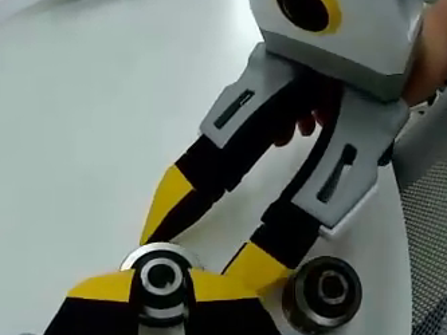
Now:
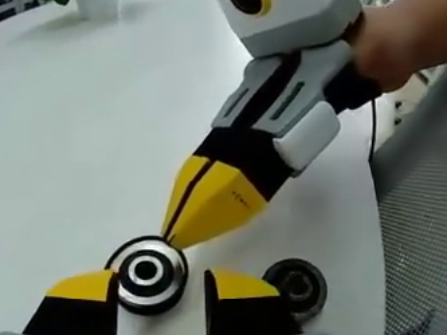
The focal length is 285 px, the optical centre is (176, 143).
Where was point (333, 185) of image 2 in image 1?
hidden
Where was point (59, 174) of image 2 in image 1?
[58, 159]
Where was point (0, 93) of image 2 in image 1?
out of view
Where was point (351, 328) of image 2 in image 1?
[377, 334]
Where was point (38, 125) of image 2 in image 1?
[34, 104]
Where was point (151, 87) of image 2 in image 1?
[158, 66]
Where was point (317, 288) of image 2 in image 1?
[353, 291]
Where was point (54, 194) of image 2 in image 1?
[52, 182]
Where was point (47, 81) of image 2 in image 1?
[45, 57]
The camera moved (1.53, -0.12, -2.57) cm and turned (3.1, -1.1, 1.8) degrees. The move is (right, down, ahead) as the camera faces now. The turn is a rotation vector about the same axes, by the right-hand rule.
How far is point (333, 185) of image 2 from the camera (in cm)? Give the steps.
Match in image 1: hidden, so can't triangulate
Depth by eye: about 22.1 cm
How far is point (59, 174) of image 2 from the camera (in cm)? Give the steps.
Match in image 1: (58, 159)
Lens distortion: too large to triangulate
Depth by eye: about 24.2 cm
